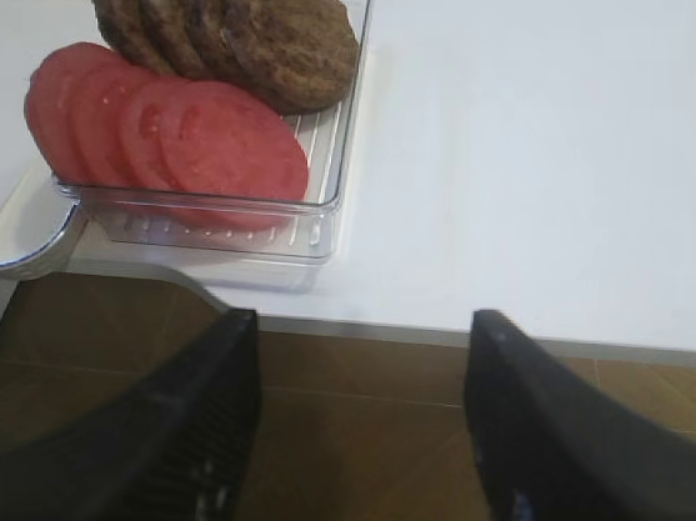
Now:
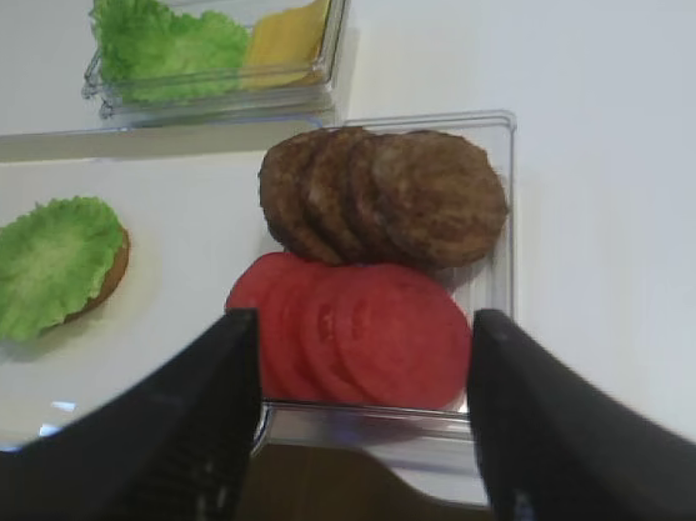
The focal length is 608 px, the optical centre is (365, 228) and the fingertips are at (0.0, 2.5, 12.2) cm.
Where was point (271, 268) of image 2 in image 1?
[93, 56]
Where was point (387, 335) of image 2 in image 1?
[219, 147]
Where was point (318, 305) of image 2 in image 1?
[143, 103]
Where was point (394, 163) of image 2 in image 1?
out of view
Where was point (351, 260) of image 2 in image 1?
[188, 77]
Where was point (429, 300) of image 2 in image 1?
[268, 129]
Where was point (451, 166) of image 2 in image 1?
[309, 8]
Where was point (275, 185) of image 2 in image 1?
out of view
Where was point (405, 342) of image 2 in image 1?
[237, 159]
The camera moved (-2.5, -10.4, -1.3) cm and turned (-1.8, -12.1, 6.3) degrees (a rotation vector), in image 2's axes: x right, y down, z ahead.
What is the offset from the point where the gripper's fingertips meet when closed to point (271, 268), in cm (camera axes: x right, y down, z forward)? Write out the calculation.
In image 1: (93, 56)
Lens distortion: small
Without the rotation = (93, 56) rotated by (1.8, 12.1, -6.3) degrees = (217, 70)
Disparity in y = 70 − 268 = -198 px
Pixels from centre = 70 − 228 = -158 px
Depth = (focal length × move down − pixels from centre × move ahead) / disparity = (608 × (-10.4) − (-158) × (-1.3)) / (-198) = (-6323.2 − 205.4) / (-198) = -6528.6 / (-198) = 33.0 cm
Right of the camera = (x − centre x) × depth / focal length = (271 − 365) × 33.0 / 608 = -5.1 cm
Down from the camera = (y − centre y) × depth / focal length = (268 − 228) × 33.0 / 608 = 2.2 cm
Offset = (right, down, depth) − fingertips = (-5.1, 2.2, 33.0) − (0.0, 2.5, 12.2) = (-5.1, -0.3, 20.8) cm
Would the fingertips close on that exact spot? no
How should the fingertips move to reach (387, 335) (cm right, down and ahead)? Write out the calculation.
In image 1: (219, 147)
Lens distortion: small
Without the rotation = (219, 147) rotated by (1.8, 12.1, -6.3) degrees = (341, 139)
Disparity in y = 139 − 335 = -196 px
Pixels from centre = 139 − 228 = -89 px
Depth = (focal length × move down − pixels from centre × move ahead) / disparity = (608 × (-10.4) − (-89) × (-1.3)) / (-196) = (-6323.2 − 115.7) / (-196) = -6438.9 / (-196) = 32.9 cm
Right of the camera = (x − centre x) × depth / focal length = (387 − 365) × 32.9 / 608 = 1.2 cm
Down from the camera = (y − centre y) × depth / focal length = (335 − 228) × 32.9 / 608 = 5.8 cm
Offset = (right, down, depth) − fingertips = (1.2, 5.8, 32.9) − (0.0, 2.5, 12.2) = (1.2, 3.3, 20.7) cm
Would the fingertips close on that exact spot? no
